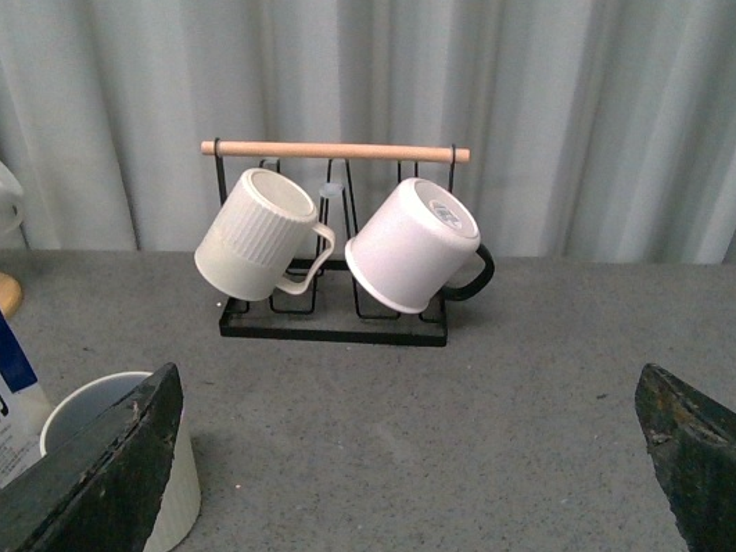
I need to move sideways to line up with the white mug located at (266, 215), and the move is 8.1 centimetres left.
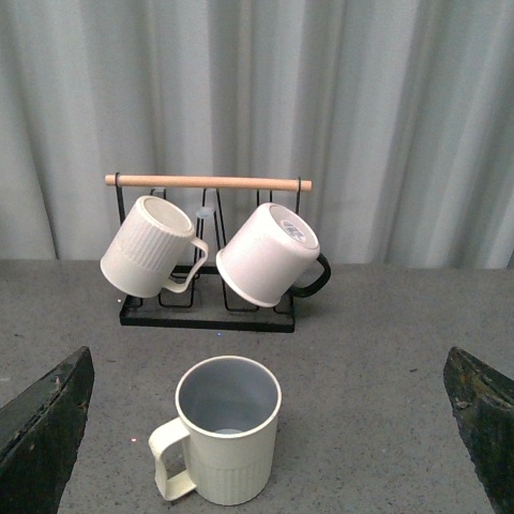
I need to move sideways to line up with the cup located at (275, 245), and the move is 4.4 centimetres right.
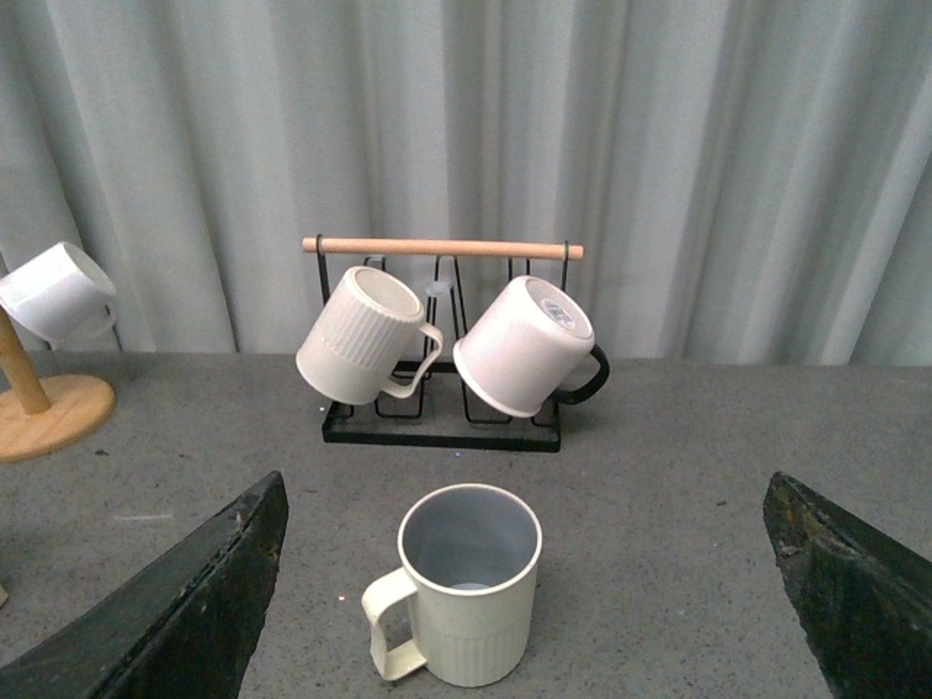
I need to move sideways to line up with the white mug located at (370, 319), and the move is 8.6 centimetres left.
